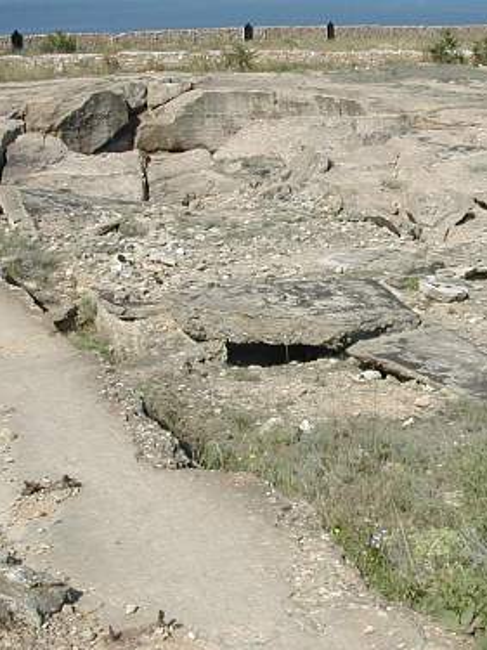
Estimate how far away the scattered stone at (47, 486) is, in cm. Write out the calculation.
Opposite edges: (21, 490), (81, 482)
Physical size ≈ 33.0 cm
Size in pixels = √((81 − 21)² + (490 − 482)²) = 61 px
Focal length ≈ 1070 px
Depth = focal length × physical size / size in pixels = 1070 × 33.0 / 61 = 578.9 cm
